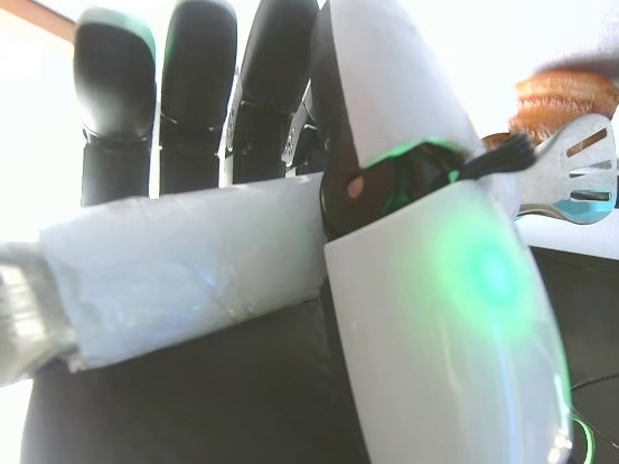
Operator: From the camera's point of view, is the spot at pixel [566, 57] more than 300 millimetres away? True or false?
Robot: false
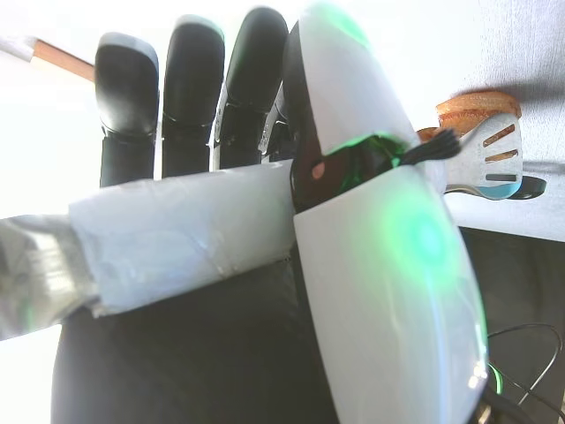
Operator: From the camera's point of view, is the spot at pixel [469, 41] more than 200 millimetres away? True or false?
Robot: false
